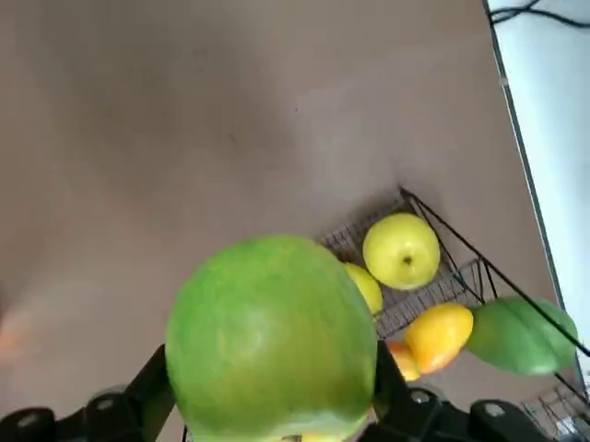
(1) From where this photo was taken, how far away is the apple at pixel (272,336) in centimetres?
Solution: 10.6
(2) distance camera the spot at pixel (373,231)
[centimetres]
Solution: 52.7
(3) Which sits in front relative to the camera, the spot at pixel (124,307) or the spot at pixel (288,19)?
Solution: spot at pixel (288,19)
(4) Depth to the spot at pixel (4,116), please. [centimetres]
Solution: 54.9
